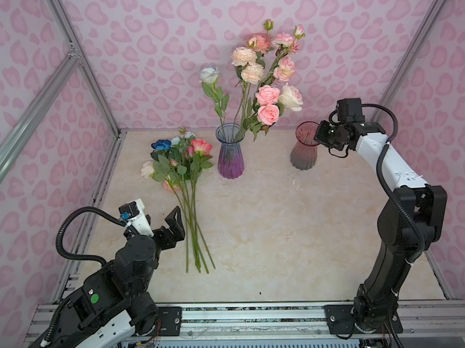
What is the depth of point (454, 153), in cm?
83.1
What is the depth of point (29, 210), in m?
0.763
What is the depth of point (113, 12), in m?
0.877
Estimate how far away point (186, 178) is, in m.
1.026
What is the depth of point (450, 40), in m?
0.827
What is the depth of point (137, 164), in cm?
112.4
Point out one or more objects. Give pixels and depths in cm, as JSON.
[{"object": "pink multi bloom rose stem", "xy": [283, 68], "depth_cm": 76.7}, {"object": "peach rose stem", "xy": [245, 61], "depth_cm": 78.6}, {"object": "pale blue white rose stem", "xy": [209, 77], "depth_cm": 84.9}, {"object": "purple blue glass vase", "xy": [231, 135], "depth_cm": 96.1}, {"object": "aluminium base rail", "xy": [221, 321], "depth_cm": 76.5}, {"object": "aluminium diagonal frame bar", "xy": [27, 119], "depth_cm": 71.6}]
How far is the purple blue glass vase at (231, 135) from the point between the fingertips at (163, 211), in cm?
37.9
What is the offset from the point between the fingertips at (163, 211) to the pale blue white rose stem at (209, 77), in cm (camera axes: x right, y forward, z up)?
11.0, 13.8, 39.7
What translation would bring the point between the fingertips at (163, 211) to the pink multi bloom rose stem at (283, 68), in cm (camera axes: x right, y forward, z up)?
33.0, 5.5, 39.9
